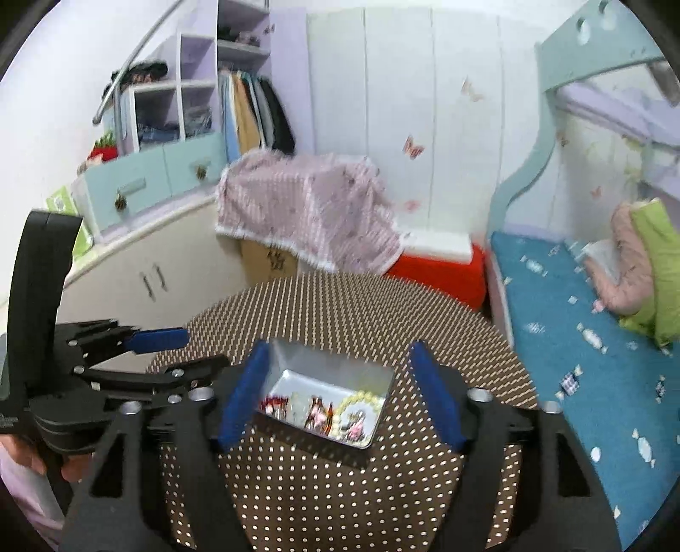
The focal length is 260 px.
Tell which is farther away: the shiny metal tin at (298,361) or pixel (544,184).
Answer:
I'd go with pixel (544,184).
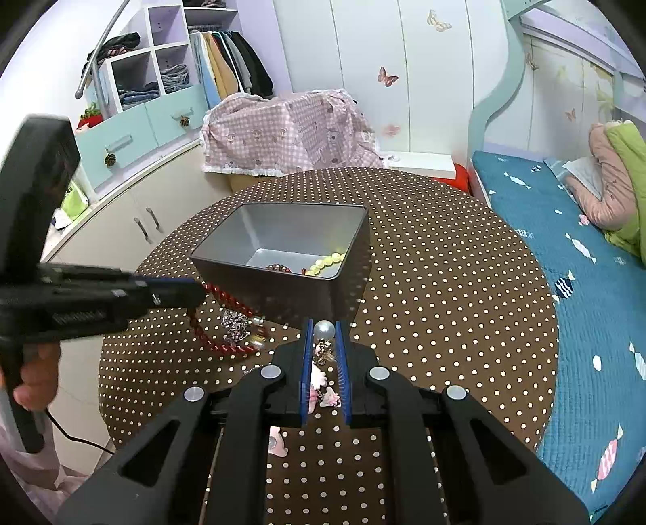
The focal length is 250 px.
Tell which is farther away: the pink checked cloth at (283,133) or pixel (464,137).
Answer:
I'd go with pixel (464,137).
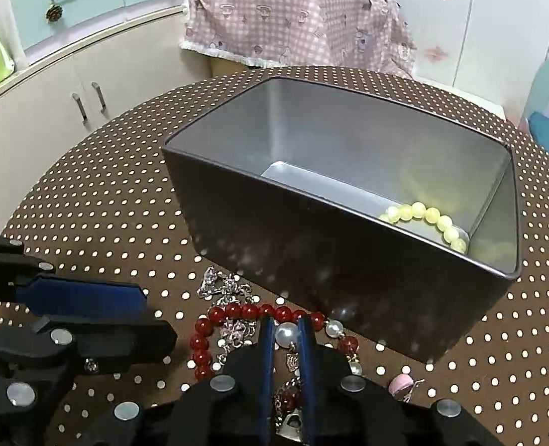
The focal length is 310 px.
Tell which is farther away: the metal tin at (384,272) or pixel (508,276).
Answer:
I'd go with the metal tin at (384,272).
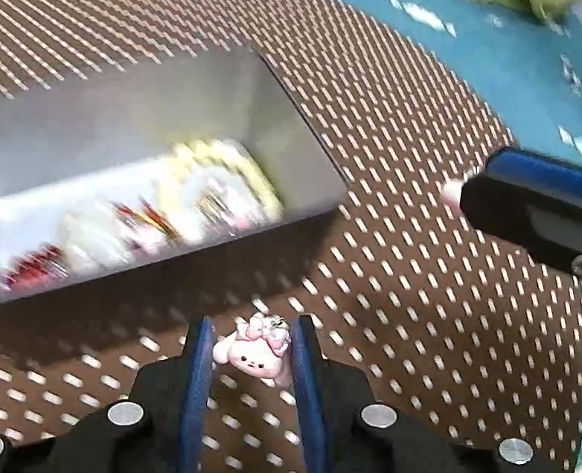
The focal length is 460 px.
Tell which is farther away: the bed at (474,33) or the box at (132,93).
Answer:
I'd go with the bed.
